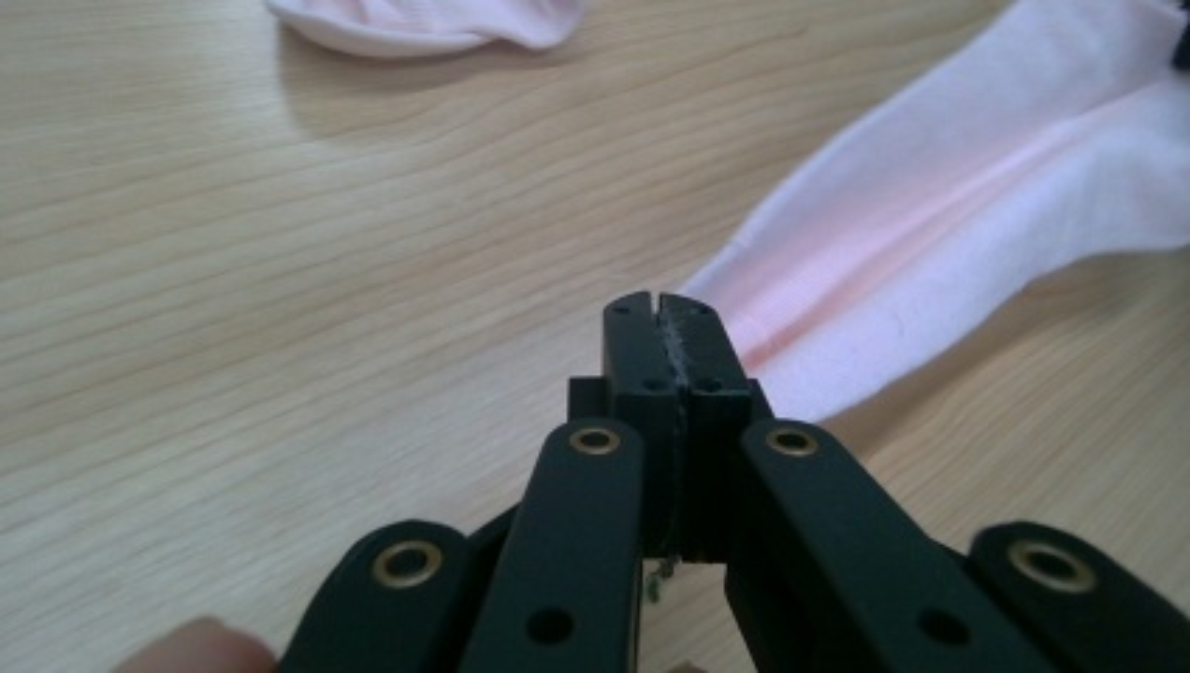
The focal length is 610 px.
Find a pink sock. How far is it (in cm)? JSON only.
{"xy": [444, 32], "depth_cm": 17.3}
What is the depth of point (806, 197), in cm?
14.6
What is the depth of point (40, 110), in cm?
14.1
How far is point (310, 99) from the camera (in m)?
0.162
